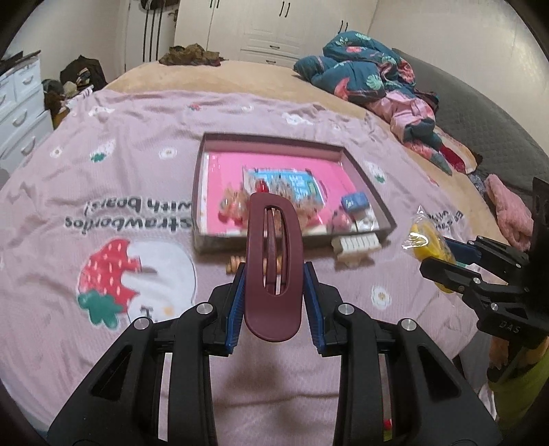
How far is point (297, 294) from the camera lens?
10.2cm

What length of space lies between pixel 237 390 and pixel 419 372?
0.171 metres

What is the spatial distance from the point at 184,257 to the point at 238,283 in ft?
0.522

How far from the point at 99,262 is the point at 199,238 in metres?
0.138

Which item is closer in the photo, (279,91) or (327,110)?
(327,110)

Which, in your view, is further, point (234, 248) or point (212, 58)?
point (212, 58)

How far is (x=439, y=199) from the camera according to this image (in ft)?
1.532

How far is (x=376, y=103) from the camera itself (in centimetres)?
94.1

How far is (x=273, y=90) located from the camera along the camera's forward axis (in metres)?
0.789

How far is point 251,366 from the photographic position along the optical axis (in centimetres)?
16.6

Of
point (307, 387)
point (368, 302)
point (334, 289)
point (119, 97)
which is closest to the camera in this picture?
point (334, 289)

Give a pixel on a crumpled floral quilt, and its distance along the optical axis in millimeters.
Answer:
(371, 75), 890 millimeters

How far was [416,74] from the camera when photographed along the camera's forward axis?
1274 mm

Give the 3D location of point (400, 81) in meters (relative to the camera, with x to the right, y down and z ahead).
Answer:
(0.825, -0.897, 0.978)

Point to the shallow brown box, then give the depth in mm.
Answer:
(364, 175), 388 mm

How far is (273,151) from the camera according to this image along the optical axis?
1.350 ft

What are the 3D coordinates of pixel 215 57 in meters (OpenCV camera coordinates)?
(-0.391, -1.075, 1.065)

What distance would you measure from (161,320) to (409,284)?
0.338m

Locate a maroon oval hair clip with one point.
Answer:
[275,268]

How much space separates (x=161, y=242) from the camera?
0.236 m
